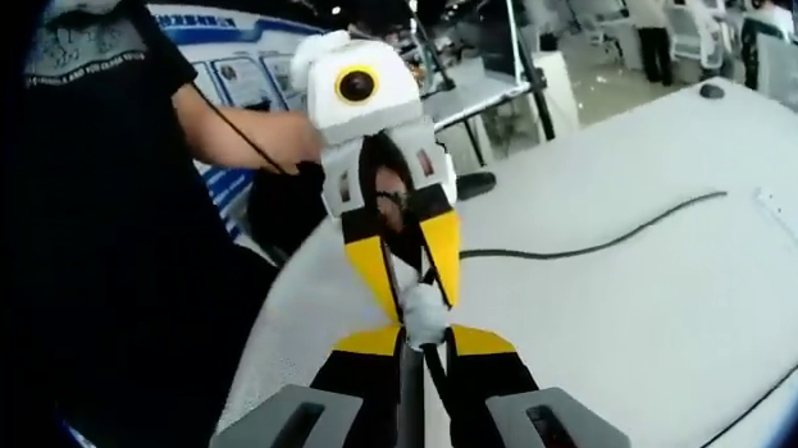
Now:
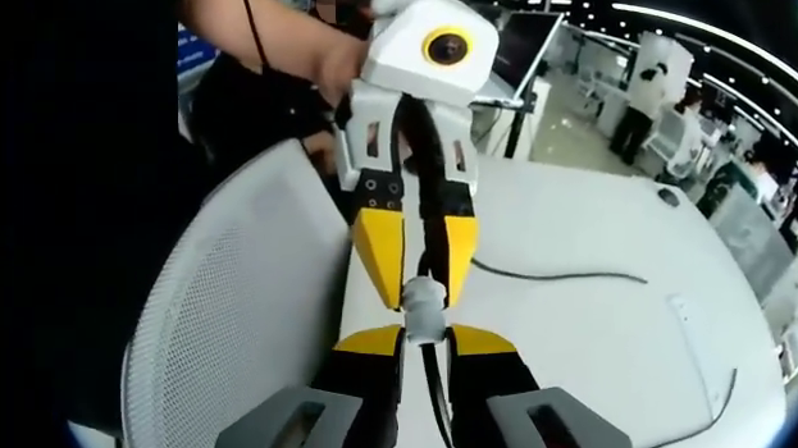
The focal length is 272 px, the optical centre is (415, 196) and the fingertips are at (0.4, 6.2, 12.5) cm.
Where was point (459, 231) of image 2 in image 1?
[435, 231]
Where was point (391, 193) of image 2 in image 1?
[370, 223]
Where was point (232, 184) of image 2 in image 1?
[288, 270]
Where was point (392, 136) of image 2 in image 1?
[363, 176]
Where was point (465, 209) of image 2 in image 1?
[439, 208]
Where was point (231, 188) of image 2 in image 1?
[288, 273]
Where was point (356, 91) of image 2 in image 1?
[322, 156]
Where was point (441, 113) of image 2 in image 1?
[399, 134]
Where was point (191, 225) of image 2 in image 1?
[262, 312]
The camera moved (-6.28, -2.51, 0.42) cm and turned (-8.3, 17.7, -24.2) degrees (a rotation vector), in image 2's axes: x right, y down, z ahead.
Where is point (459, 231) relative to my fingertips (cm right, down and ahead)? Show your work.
In image 1: (435, 231)
Lens distortion: small
Corrected for the turn = (435, 231) rotated by (8.3, -17.7, 24.2) degrees = (344, 180)
Disparity in x = 344 - 459 = -115 px
Pixels from centre = 344 - 415 = -71 px
Depth = (focal length * move right - pixels from centre * move ahead) / disparity = (272 * (-6.28) - (-71) * 0.42) / (-115) = (-1708.16 - (-29.82)) / (-115) = -1678.34 / (-115) = 14.6 cm
Right of the camera = (x - centre x) * depth / focal length = (459 - 415) * 14.6 / 272 = 2.4 cm
Down from the camera = (y - centre y) * depth / focal length = (231 - 196) * 14.6 / 272 = 1.9 cm
From the fingertips = (right, down, depth) - fingertips = (2.4, 1.9, 14.6) - (0.4, 6.2, 12.5) = (2.0, -4.3, 2.1) cm
Between the fingers? no
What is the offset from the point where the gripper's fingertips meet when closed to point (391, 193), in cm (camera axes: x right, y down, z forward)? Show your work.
In image 1: (370, 223)
Lens distortion: small
Corrected for the turn = (370, 223) rotated by (8.3, -17.7, 24.2) degrees = (279, 143)
Disparity in x = 279 - 391 = -112 px
Pixels from centre = 279 - 415 = -136 px
Depth = (focal length * move right - pixels from centre * move ahead) / disparity = (272 * (-6.28) - (-136) * 0.42) / (-112) = (-1708.16 - (-57.12)) / (-112) = -1651.04 / (-112) = 14.7 cm
Right of the camera = (x - centre x) * depth / focal length = (391 - 415) * 14.7 / 272 = -1.3 cm
Down from the camera = (y - centre y) * depth / focal length = (193 - 196) * 14.7 / 272 = -0.2 cm
From the fingertips = (right, down, depth) - fingertips = (-1.3, -0.2, 14.7) - (0.4, 6.2, 12.5) = (-1.7, -6.4, 2.2) cm
Between the fingers? no
